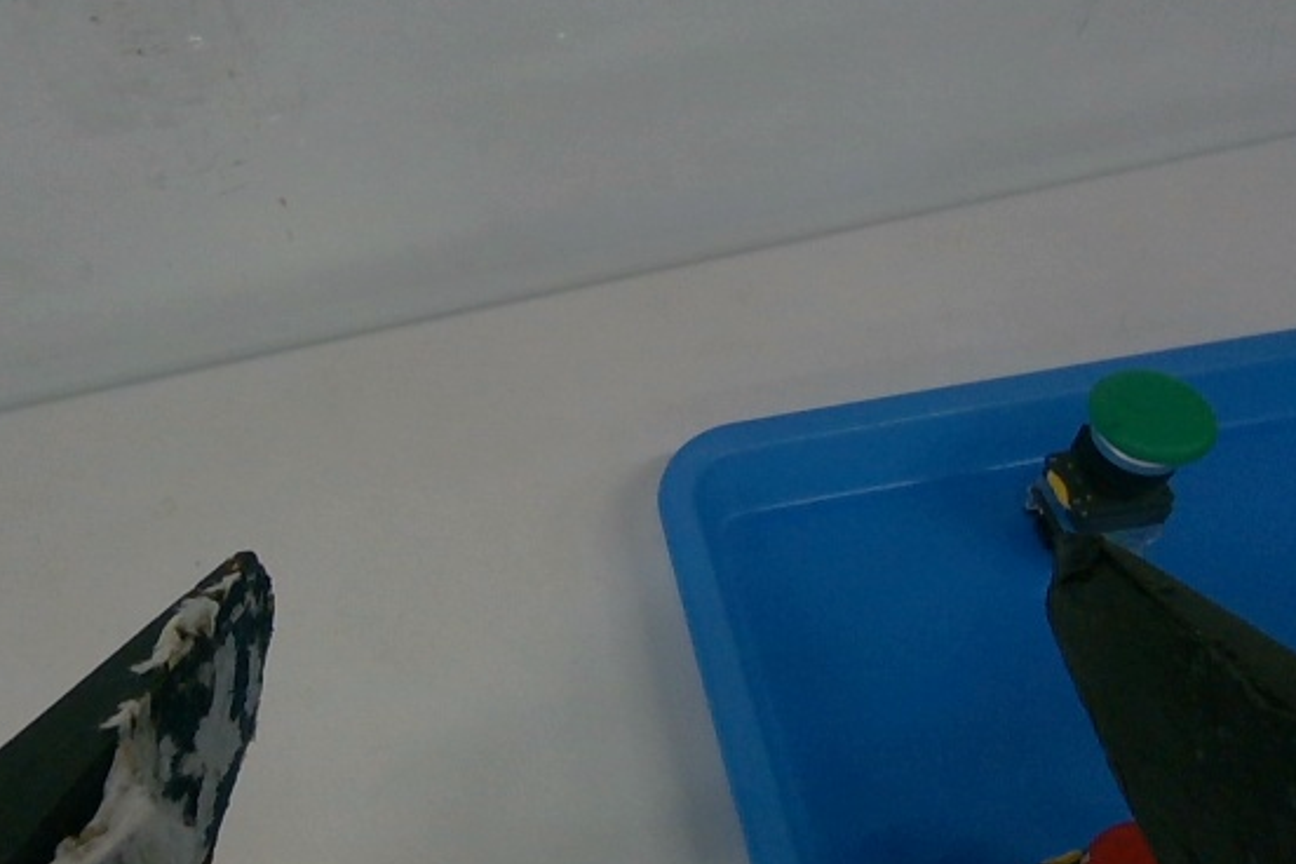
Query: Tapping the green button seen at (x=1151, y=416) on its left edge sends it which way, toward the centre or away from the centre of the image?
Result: away from the centre
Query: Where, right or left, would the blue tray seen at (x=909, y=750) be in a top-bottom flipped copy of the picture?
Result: right
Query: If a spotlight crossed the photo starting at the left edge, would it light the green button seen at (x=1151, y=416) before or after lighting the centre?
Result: after
